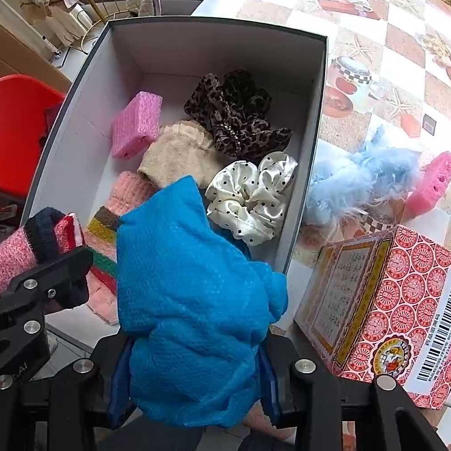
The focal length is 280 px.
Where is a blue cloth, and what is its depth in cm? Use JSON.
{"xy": [198, 306], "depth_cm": 6.7}
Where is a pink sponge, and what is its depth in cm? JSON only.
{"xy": [136, 128], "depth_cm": 22.0}
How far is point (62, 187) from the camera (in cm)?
23.2
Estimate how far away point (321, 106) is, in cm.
15.4
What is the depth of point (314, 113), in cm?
17.5
